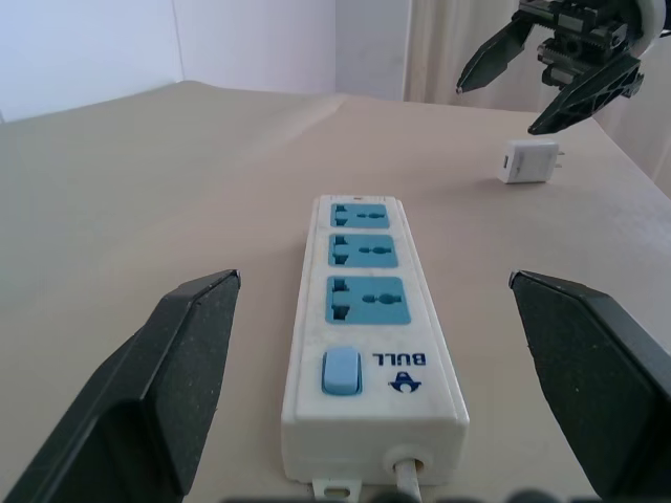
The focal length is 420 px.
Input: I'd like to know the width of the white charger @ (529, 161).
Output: 5.0cm
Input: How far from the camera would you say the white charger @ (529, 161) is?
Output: 36.7cm
